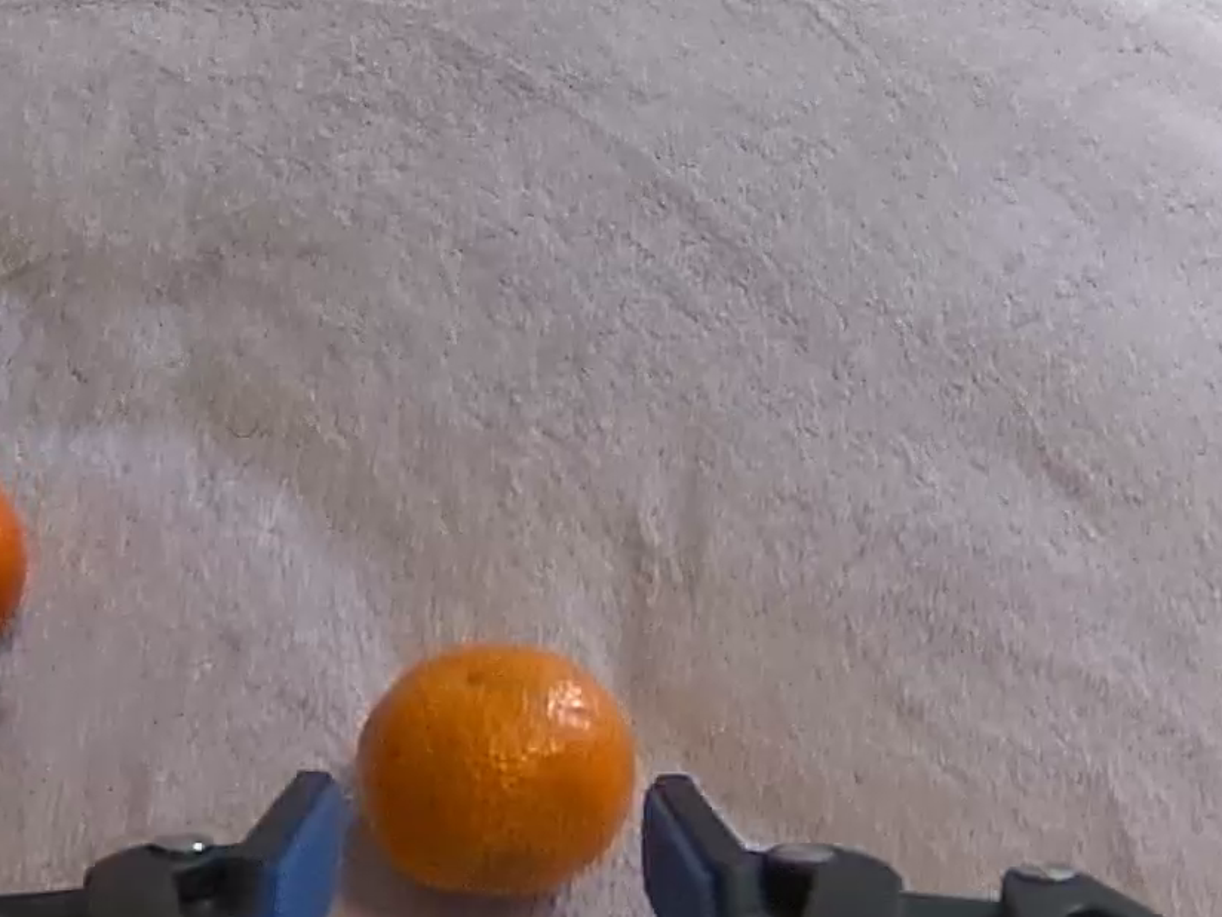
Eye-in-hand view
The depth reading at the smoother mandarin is 16 cm.
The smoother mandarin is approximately 4 cm in width.
